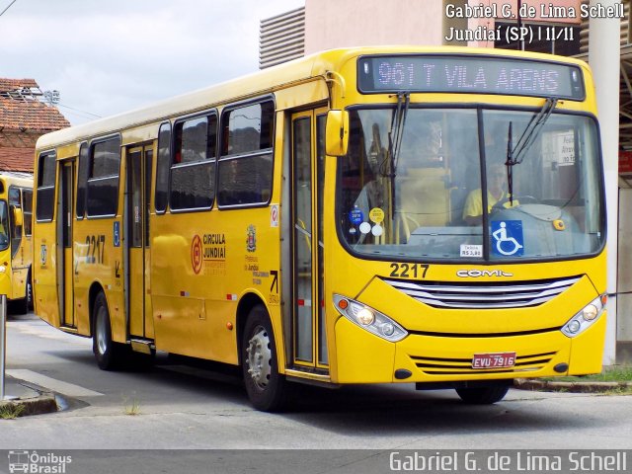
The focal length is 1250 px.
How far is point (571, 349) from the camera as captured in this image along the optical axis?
34.8ft

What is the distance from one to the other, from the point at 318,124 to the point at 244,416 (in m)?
2.78

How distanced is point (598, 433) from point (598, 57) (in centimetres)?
612

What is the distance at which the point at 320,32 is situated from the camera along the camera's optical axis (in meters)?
35.7

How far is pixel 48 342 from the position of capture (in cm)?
2194

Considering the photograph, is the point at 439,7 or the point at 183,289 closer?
the point at 183,289

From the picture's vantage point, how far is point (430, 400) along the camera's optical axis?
12992 millimetres

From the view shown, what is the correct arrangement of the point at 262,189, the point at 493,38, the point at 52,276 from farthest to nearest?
the point at 493,38, the point at 52,276, the point at 262,189

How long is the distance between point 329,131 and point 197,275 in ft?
12.8

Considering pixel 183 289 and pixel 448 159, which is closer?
pixel 448 159

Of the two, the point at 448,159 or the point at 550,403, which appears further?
the point at 550,403

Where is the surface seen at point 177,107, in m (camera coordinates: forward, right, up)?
(14.28, -1.58, 1.48)

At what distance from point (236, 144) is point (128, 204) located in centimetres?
368

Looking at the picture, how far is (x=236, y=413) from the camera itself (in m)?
11.8

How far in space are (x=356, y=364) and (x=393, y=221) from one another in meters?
1.20

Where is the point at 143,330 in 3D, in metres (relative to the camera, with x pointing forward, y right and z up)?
(15.27, -2.10, -1.14)

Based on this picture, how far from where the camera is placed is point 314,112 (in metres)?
11.0

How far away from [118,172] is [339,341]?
6831mm

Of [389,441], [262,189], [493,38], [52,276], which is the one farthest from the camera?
[493,38]

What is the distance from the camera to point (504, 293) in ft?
33.7

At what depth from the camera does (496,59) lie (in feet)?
35.4

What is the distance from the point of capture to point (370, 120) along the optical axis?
33.9 feet

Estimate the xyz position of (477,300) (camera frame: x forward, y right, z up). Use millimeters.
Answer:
(10203, 1314, -518)
